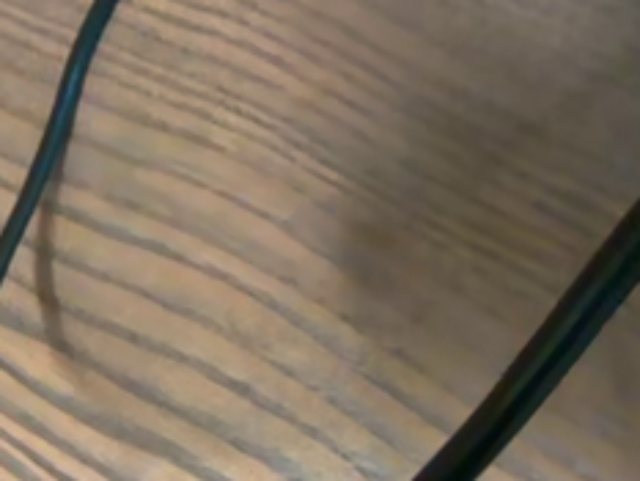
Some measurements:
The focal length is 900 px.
the spot at pixel 89,342 camera range: 20 cm
the spot at pixel 328,6 depth from viewpoint: 21 cm
straight-line distance the spot at pixel 267,460 to the spot at pixel 561,424: 6 cm
